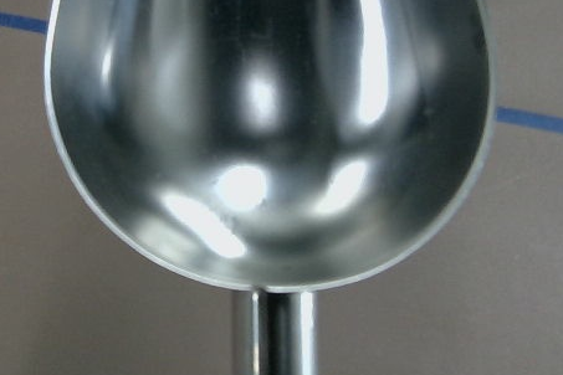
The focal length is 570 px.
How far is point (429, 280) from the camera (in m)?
0.34
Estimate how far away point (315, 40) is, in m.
0.16
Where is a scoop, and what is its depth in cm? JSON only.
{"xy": [270, 61], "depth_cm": 15.9}
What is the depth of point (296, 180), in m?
0.15
